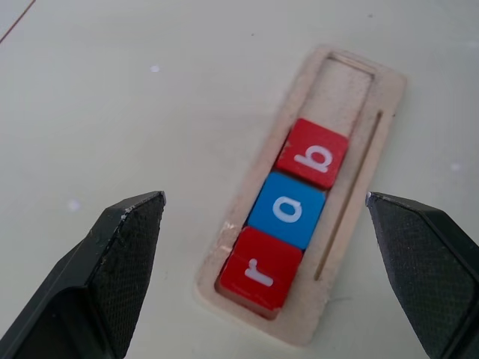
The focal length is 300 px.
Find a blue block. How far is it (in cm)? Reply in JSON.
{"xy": [288, 207], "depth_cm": 14.6}
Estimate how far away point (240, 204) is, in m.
0.15
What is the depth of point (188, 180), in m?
0.15
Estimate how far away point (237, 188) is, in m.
0.16
